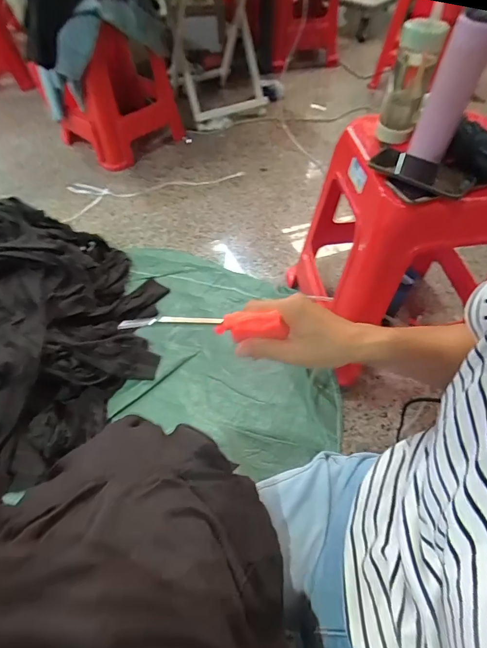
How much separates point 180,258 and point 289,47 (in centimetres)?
108.2

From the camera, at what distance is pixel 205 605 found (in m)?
0.312

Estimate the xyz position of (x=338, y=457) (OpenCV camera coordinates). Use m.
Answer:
(0.129, 0.183, 0.505)

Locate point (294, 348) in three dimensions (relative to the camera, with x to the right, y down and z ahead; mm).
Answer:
(50, 25, 364)

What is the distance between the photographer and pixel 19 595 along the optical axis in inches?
9.84

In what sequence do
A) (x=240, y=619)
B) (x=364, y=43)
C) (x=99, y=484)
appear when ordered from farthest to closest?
(x=364, y=43) > (x=99, y=484) > (x=240, y=619)

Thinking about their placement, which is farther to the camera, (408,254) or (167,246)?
(167,246)

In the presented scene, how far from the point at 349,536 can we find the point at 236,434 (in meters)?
0.505

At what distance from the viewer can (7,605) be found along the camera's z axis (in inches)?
9.43

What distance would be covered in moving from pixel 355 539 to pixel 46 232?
0.957 metres

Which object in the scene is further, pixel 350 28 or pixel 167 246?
pixel 350 28

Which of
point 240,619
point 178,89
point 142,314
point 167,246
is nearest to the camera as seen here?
point 240,619

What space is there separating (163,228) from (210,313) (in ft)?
1.294

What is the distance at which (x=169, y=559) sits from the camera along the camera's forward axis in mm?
324

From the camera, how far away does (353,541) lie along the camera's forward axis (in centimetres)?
36.6

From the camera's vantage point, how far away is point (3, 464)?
760 millimetres

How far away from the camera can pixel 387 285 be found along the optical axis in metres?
0.681

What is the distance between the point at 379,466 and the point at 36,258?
82.7 centimetres

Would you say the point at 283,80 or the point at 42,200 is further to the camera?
the point at 283,80

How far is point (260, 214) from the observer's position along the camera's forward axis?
4.217ft

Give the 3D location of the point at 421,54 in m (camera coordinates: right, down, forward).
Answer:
(0.267, -0.404, 0.557)

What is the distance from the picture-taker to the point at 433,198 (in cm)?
56.1

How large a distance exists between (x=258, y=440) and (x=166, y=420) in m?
0.217
